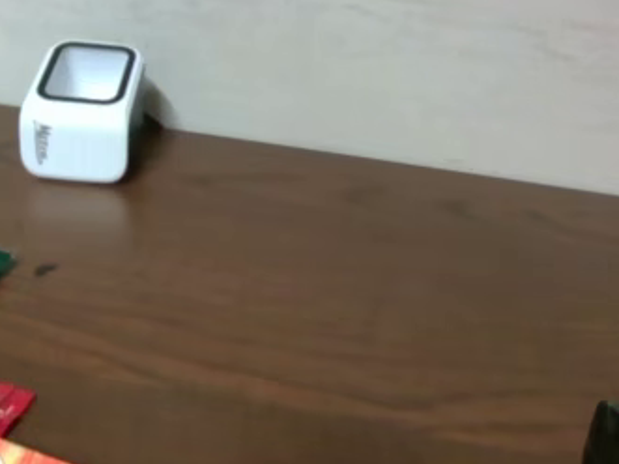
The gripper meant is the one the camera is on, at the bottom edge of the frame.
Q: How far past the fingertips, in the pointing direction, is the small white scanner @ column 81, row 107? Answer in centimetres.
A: 40.7 cm
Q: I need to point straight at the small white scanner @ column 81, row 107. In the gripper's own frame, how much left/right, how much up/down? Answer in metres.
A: left: 0.155 m / down: 0.038 m
